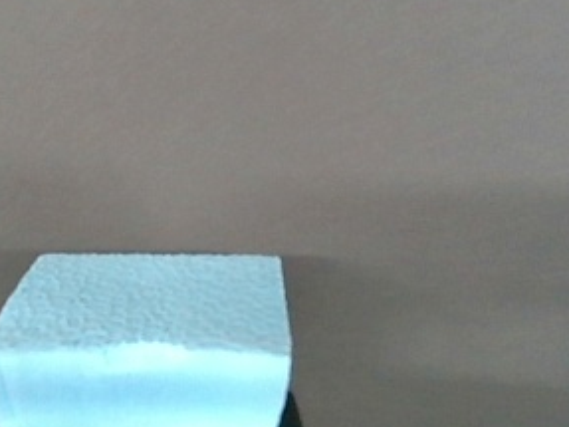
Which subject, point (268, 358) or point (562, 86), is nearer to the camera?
point (268, 358)

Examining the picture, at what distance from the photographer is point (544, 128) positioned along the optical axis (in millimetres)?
207

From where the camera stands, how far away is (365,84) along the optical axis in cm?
20.0

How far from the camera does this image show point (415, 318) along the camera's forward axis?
0.708ft

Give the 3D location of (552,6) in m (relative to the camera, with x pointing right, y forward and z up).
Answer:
(0.066, 0.200, 0.052)

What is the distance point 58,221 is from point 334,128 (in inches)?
3.02

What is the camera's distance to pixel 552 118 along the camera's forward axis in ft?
0.678

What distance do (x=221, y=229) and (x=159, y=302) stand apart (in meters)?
0.056

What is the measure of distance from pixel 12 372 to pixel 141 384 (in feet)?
0.075

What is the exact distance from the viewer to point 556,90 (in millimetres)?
205

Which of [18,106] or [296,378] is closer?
[18,106]

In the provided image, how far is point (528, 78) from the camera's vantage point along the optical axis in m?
0.204

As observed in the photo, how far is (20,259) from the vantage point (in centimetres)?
20.1

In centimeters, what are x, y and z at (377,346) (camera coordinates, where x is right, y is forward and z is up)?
(2.5, 21.7, -3.6)

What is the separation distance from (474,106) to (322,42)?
4.3 centimetres

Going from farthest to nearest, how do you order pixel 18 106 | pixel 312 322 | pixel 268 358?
pixel 312 322 → pixel 18 106 → pixel 268 358

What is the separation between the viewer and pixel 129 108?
19.5 cm

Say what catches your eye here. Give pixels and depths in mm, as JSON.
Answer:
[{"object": "light blue foam cube", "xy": [135, 388], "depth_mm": 135}]
